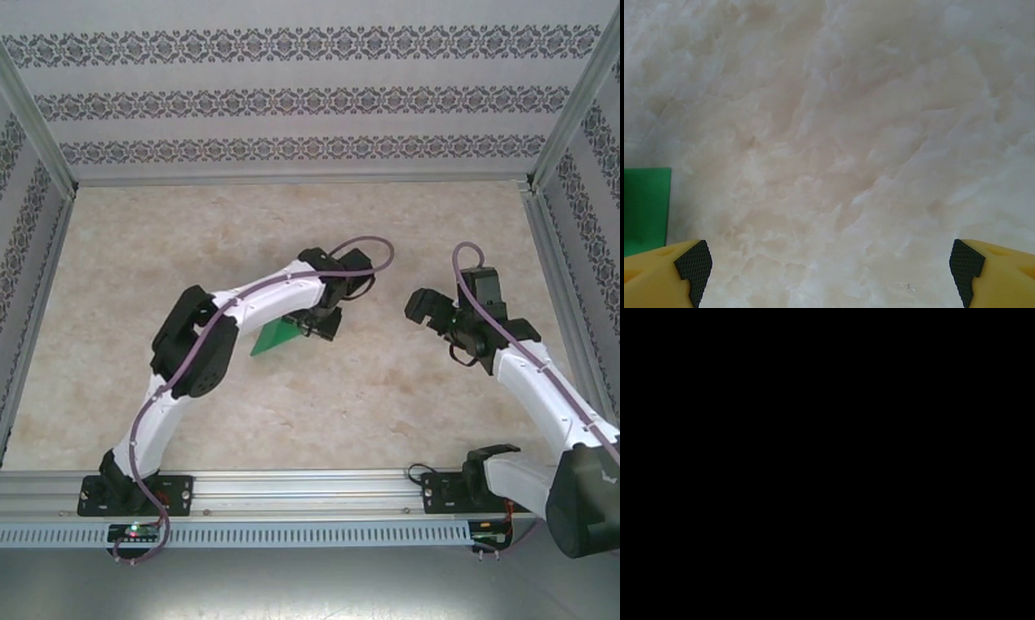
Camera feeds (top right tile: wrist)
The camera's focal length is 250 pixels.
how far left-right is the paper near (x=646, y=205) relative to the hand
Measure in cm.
Left by 21.0 cm.
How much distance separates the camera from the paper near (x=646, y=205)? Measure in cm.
Roughly 28.7 cm.
